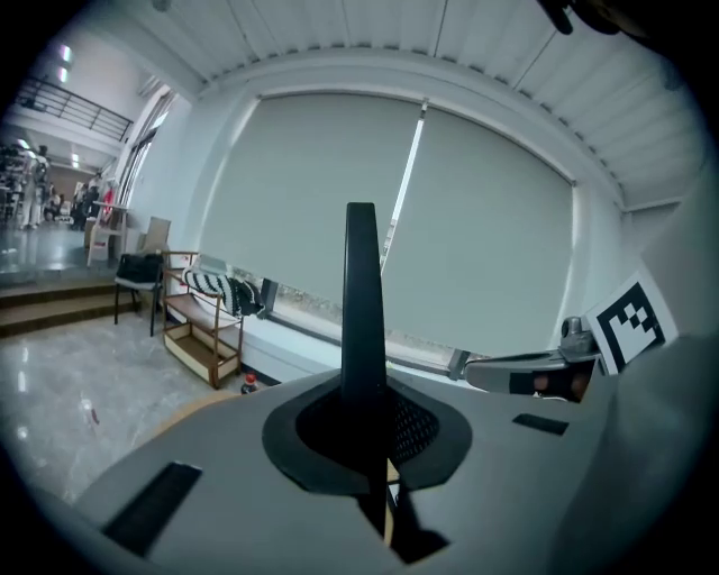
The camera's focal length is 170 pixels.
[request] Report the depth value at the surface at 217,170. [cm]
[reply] Looks like 125 centimetres.
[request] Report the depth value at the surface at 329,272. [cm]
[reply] Looks like 126 centimetres.
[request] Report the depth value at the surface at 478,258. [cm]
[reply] Looks like 114 centimetres.
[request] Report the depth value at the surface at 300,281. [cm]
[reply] Looks like 129 centimetres.
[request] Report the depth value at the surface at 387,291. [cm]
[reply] Looks like 123 centimetres.
